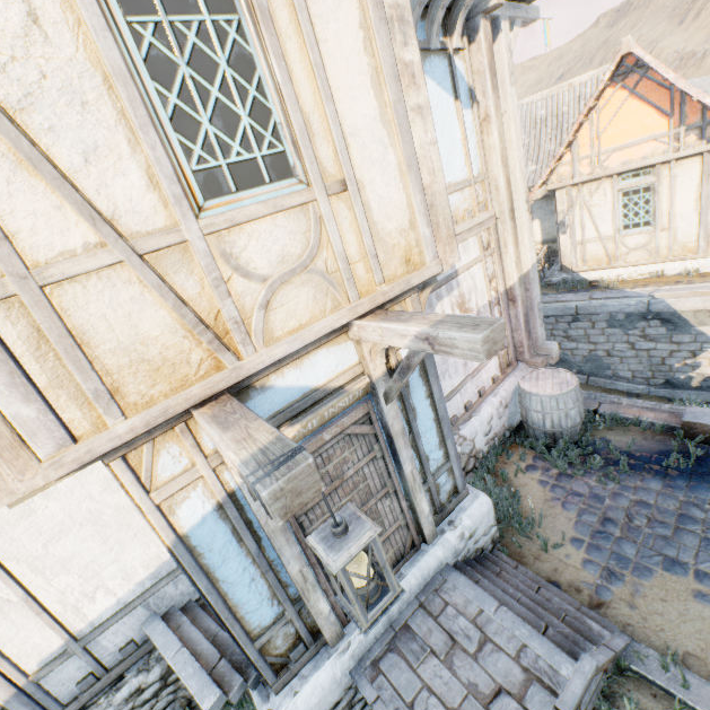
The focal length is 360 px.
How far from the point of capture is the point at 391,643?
3753 millimetres

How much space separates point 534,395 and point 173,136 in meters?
6.06

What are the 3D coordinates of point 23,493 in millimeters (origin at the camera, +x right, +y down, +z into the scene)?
(-1836, 768, 2017)

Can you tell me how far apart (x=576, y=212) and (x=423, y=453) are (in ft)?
37.9

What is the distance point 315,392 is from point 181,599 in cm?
338

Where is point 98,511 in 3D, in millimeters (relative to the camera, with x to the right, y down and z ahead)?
(-2651, 1623, 3766)

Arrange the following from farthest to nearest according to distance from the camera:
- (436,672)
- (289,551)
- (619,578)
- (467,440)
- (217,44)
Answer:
(467,440), (619,578), (436,672), (289,551), (217,44)

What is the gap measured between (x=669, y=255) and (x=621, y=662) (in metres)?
11.8

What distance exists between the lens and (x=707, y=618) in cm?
373

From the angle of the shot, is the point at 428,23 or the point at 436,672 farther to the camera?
the point at 428,23

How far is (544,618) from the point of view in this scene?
3.75 m

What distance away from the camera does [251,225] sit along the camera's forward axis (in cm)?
252

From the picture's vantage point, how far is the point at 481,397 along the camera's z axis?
6.52m

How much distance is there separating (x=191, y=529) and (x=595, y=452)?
20.4ft

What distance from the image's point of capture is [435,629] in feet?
12.3

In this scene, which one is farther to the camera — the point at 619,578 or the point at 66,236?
the point at 619,578

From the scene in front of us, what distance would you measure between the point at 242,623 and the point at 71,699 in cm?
252

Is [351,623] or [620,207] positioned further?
[620,207]

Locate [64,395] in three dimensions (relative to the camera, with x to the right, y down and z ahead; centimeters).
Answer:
(-164, 23, 206)

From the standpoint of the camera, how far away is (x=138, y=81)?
2.05 meters

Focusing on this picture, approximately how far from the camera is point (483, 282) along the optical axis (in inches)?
247

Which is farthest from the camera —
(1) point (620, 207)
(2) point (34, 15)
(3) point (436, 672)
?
(1) point (620, 207)

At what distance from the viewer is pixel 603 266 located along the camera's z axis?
12019mm
